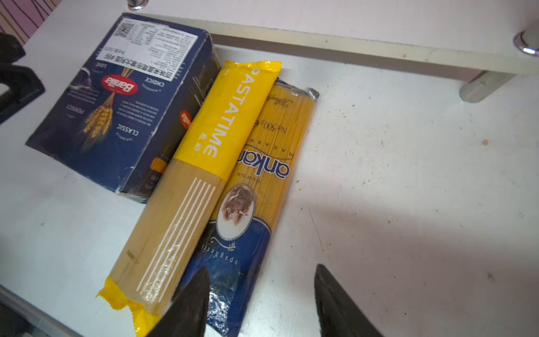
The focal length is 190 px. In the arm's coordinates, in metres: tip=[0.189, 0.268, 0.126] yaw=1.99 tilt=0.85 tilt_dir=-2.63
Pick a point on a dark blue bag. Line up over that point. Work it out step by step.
Dark blue bag: pixel (262, 163)
Where the gripper would land: (274, 261)
Gap right in the image ≈ -0.010 m
Gap up in the image ≈ 0.098 m
Image right, in the arm's axes = (cos(yaw), sin(yaw)) = (cos(1.99), sin(1.99)) = (-0.407, 0.913)
Image up, in the arm's axes = (-sin(yaw), cos(yaw)) = (-0.913, -0.407)
Move = gap right × image right + gap up × image up = -0.010 × (-0.407, 0.913) + 0.098 × (-0.913, -0.407) = (-0.085, -0.049) m
Target = tip + move = (0.189, 0.268) + (-0.085, -0.049) = (0.104, 0.219) m
Distance to move = √((-0.085)² + (-0.049)²) = 0.098 m
Lined up to begin with (within 0.02 m)? 0.098 ≥ 0.02, so no
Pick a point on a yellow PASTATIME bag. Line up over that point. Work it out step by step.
Yellow PASTATIME bag: pixel (204, 163)
Where the gripper would land: (274, 261)
Gap right in the image ≈ -0.073 m
Gap up in the image ≈ 0.094 m
Image right, in the arm's axes = (cos(yaw), sin(yaw)) = (cos(1.99), sin(1.99)) = (-0.407, 0.913)
Image up, in the arm's axes = (-sin(yaw), cos(yaw)) = (-0.913, -0.407)
Move = gap right × image right + gap up × image up = -0.073 × (-0.407, 0.913) + 0.094 × (-0.913, -0.407) = (-0.056, -0.105) m
Target = tip + move = (0.189, 0.268) + (-0.056, -0.105) = (0.133, 0.163) m
Distance to move = √((-0.056)² + (-0.105)²) = 0.119 m
Lined up to begin with (within 0.02 m)? 0.119 ≥ 0.02, so no
